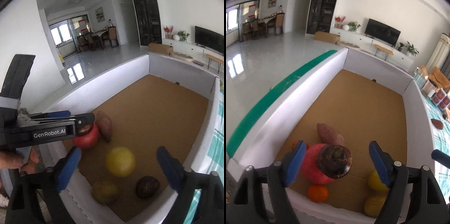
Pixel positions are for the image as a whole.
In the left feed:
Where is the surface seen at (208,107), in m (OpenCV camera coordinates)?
(0.285, -0.019, 0.216)

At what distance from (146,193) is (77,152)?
0.125m

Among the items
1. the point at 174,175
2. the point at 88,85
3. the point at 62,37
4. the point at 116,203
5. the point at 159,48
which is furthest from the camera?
the point at 62,37

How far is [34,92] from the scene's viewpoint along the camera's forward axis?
5.120 ft

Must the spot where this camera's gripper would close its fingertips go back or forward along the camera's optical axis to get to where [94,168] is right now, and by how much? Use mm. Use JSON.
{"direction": "forward", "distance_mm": 64}

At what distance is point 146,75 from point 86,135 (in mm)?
354

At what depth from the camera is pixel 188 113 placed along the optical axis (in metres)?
0.233

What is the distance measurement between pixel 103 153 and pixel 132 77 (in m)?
0.275

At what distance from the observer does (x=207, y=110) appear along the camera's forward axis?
0.214 metres

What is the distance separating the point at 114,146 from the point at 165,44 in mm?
3066

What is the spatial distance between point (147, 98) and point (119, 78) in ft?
0.347

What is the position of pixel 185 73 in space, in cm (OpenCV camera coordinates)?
(25.5, -14.3, 29.3)

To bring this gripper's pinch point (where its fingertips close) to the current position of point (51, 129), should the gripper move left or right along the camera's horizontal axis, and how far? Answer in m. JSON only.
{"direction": "left", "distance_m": 0.059}

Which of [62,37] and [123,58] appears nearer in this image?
[123,58]

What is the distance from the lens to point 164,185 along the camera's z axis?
13.8 centimetres

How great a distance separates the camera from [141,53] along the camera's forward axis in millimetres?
2417

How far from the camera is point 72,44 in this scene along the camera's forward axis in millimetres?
4045

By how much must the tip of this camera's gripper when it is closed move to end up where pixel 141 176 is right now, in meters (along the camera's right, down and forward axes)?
(0.044, 0.072, 0.035)

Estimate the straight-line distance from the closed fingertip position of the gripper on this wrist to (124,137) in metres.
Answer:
0.106

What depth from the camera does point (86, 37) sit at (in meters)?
3.591

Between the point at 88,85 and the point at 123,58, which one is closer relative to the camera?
the point at 88,85

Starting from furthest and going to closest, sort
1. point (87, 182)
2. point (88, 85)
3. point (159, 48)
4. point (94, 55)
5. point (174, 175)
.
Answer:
point (94, 55)
point (159, 48)
point (88, 85)
point (87, 182)
point (174, 175)

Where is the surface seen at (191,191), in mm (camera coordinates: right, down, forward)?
(47, 46, 35)

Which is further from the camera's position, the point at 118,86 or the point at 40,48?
the point at 40,48

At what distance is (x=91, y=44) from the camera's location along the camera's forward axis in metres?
3.625

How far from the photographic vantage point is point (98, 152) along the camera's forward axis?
0.214 meters

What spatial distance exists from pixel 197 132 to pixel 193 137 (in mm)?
19
